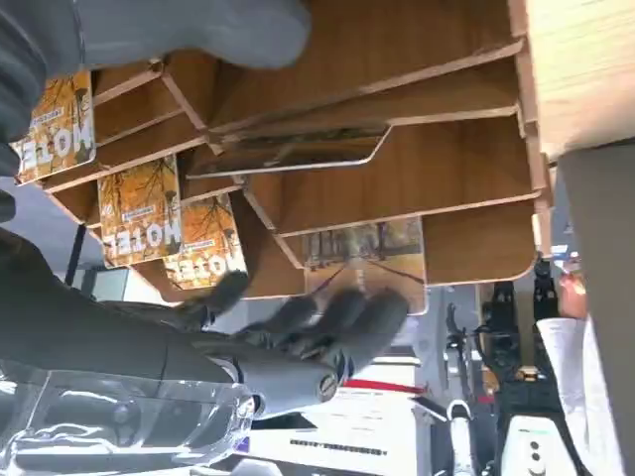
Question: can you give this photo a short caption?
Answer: robot hand reaching by a wooden card rack

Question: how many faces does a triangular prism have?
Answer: five

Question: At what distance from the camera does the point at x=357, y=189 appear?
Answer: 17.0 centimeters

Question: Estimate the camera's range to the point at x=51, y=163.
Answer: 16.0 centimeters

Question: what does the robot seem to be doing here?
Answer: handling cards at a wooden rack

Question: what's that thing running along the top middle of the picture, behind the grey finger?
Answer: it's a brown wooden rack with slots and dividers.

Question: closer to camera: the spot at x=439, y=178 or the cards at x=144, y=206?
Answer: the spot at x=439, y=178

